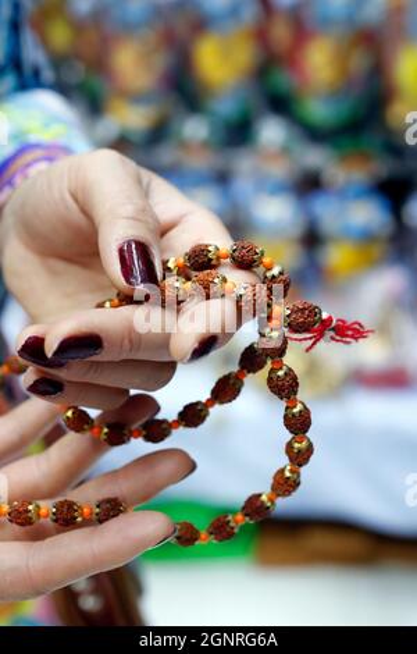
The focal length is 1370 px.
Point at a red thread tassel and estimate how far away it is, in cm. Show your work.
Location: (334, 331)
Opposite edges: (288, 337), (373, 330)
Size in pixels = √((373 - 288)² + (337 - 330)²) = 85 px
Physical size ≈ 3.4 cm
Depth = focal length · physical size / size in pixels = 1370 · 3.4 / 85 = 54.8 cm
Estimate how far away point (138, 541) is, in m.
0.54
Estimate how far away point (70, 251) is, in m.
0.61
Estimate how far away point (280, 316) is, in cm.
53.3
